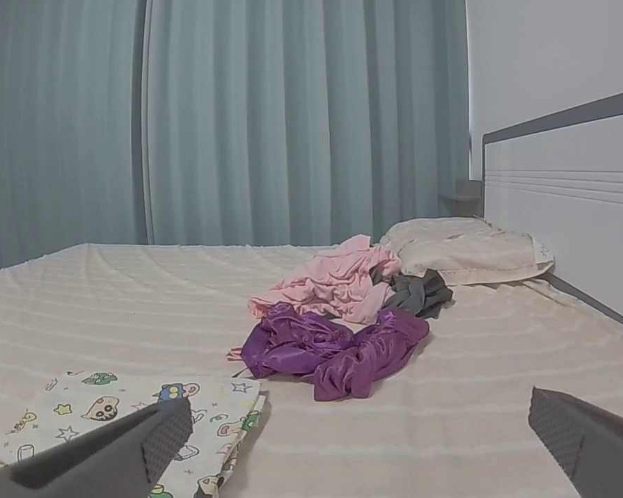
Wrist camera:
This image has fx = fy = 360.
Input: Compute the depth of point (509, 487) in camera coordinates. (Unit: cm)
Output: around 29.2 cm
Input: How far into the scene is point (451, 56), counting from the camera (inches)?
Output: around 62.2 in
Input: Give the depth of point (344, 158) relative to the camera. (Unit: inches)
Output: around 68.0 in
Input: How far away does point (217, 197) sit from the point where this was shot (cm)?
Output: around 185.6 cm
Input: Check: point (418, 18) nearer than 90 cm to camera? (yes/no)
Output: no
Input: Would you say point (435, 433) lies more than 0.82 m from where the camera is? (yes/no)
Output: no
